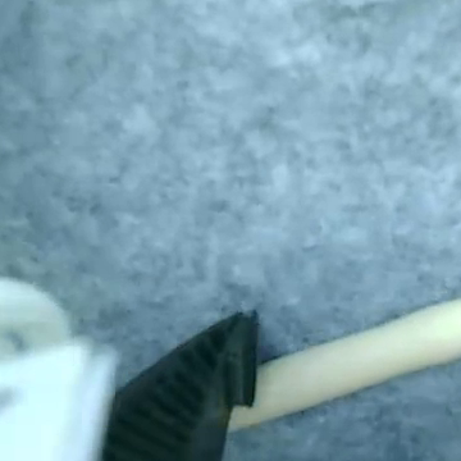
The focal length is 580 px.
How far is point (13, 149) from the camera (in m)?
0.108
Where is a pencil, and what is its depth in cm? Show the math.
Position in the image: (382, 352)
Opposite edges: (367, 329), (384, 380)
Apparent span = √((384 - 367)² + (380 - 329)²) = 54 px
Physical span ≈ 1.0 cm
Distance = focal length · physical span / apparent span = 580 · 1.0 / 54 = 10.7 cm
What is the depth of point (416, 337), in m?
0.109
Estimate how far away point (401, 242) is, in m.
0.107
